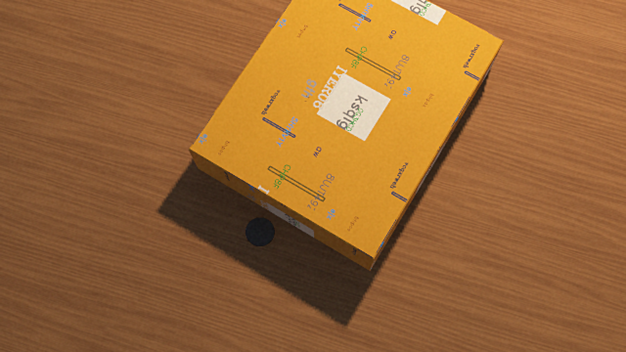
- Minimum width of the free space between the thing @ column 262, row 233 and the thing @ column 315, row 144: 0.5 cm
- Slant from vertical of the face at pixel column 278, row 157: 90 degrees
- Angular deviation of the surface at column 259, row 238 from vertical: 90 degrees
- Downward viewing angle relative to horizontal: 73 degrees
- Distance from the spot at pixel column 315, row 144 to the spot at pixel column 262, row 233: 6.8 cm
